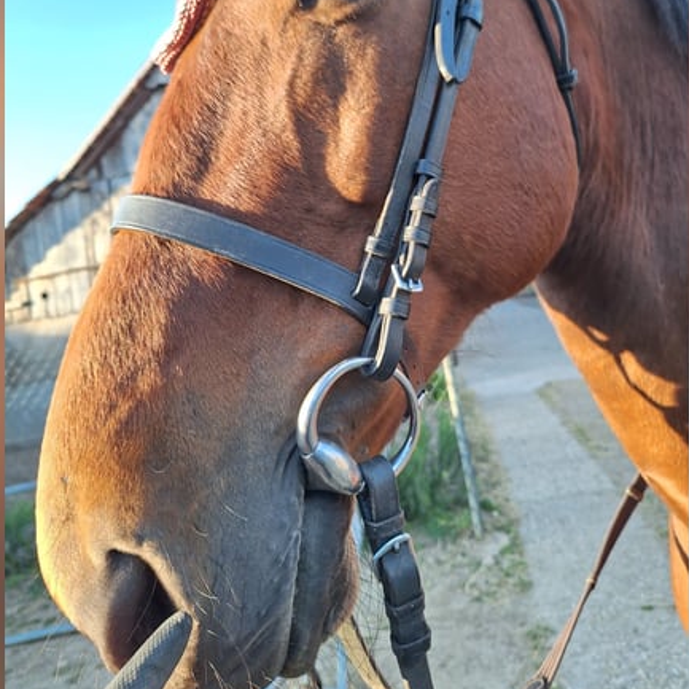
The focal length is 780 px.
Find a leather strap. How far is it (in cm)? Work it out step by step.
Pixel: (241, 247)
Edge pixels: (120, 202), (371, 311)
Size in the image = √((371 - 120)² + (311 - 202)²) = 274 px
Real size ≈ 16.0 cm
Distance = focal length × real size / size in the image = 780 × 16.0 / 274 = 45.5 cm
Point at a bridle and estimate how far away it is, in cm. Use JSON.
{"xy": [416, 153], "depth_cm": 48.2}
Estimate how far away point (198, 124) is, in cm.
47.7
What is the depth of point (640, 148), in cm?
62.7
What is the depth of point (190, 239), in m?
0.452
